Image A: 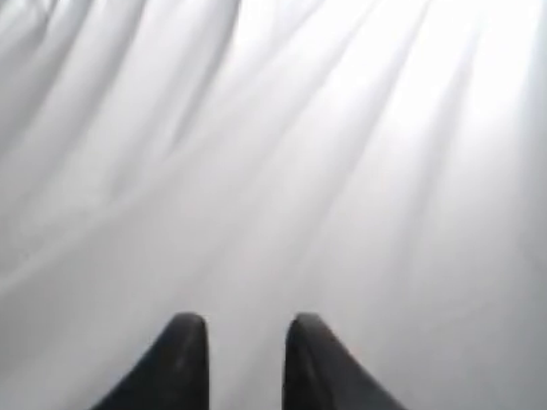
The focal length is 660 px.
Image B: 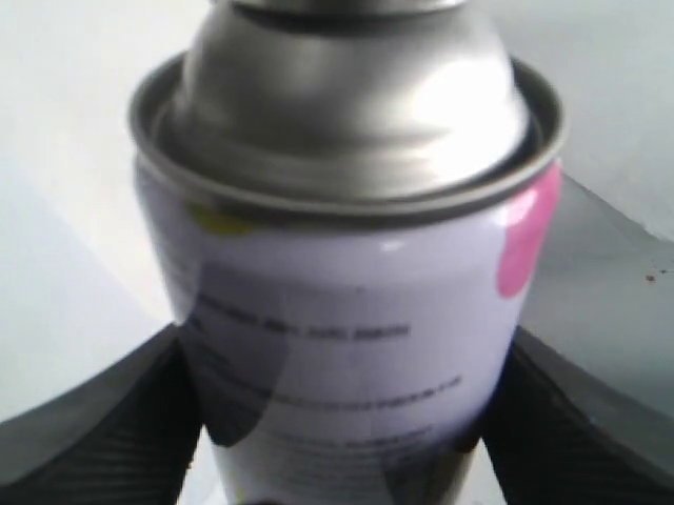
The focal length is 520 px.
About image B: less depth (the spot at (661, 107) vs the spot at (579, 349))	The spot at (661, 107)
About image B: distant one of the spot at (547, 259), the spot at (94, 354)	The spot at (547, 259)
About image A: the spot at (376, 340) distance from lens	96.2 cm
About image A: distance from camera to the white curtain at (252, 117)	104.1 cm
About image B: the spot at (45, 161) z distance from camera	36.4 cm
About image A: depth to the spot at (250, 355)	101.5 cm
